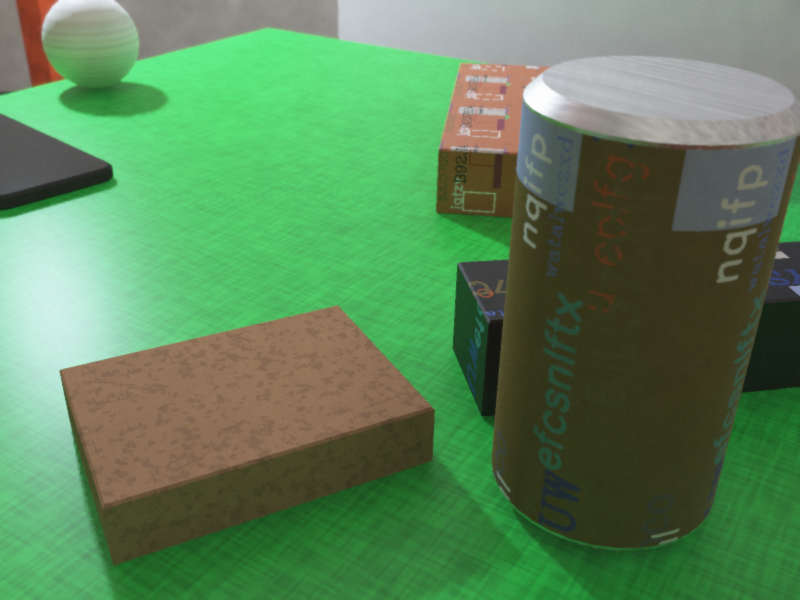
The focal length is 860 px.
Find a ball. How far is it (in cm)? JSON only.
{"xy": [90, 42], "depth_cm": 60.0}
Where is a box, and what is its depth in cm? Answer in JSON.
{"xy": [239, 427], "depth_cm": 25.0}
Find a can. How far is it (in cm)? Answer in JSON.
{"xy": [635, 290], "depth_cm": 19.6}
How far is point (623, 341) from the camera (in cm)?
20.3
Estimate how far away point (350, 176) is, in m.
0.490
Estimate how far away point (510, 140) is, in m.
0.441
